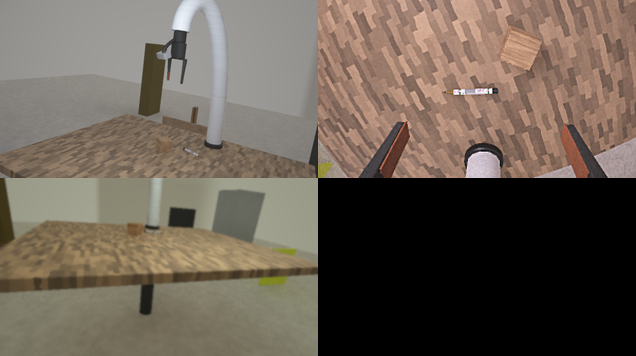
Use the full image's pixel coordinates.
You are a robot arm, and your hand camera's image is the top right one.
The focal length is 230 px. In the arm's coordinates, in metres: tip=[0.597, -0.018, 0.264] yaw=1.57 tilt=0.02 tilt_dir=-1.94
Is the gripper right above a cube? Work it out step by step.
Cube: pixel (519, 47)
Where the gripper would land: (489, 25)
Offset right in the picture ≈ 0.048 m
Offset up in the picture ≈ -0.026 m
Picture right, in the arm's axes = (cos(yaw), sin(yaw)) = (cos(1.57), sin(1.57)) = (0.001, 1.000)
Picture up, in the arm's axes = (-sin(yaw), cos(yaw)) = (-1.000, 0.001)
Move = offset right * picture right + offset up * picture up = 0.048 * (0.001, 1.000) + (-0.026) * (-1.000, 0.001) = (0.026, 0.048) m
Target = tip + move = (0.597, -0.018) + (0.026, 0.048) = (0.623, 0.030) m
Distance to move = sqrt(0.026^2 + 0.048^2) = 0.055 m
Lined up (within 0.02 m)? 0.055 >= 0.02, so no
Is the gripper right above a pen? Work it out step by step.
Pen: pixel (472, 92)
Where the gripper would land: (489, 25)
Offset right in the picture ≈ -0.030 m
Offset up in the picture ≈ -0.127 m
Picture right, in the arm's axes = (cos(yaw), sin(yaw)) = (cos(1.57), sin(1.57)) = (0.001, 1.000)
Picture up, in the arm's axes = (-sin(yaw), cos(yaw)) = (-1.000, 0.001)
Move = offset right * picture right + offset up * picture up = -0.030 * (0.001, 1.000) + (-0.127) * (-1.000, 0.001) = (0.127, -0.030) m
Target = tip + move = (0.597, -0.018) + (0.127, -0.030) = (0.724, -0.048) m
Distance to move = sqrt(0.127^2 + (-0.030)^2) = 0.130 m
Lined up (within 0.02 m)? 0.130 >= 0.02, so no
